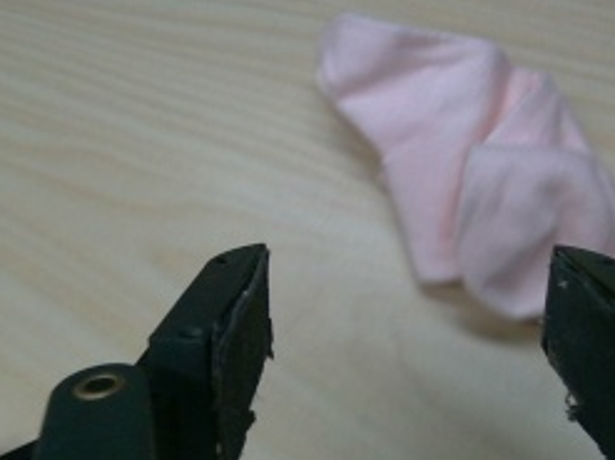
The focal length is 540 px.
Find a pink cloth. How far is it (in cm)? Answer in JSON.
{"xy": [407, 75], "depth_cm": 18.6}
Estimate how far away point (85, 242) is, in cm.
19.8
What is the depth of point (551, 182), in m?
0.15
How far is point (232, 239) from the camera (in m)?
0.19
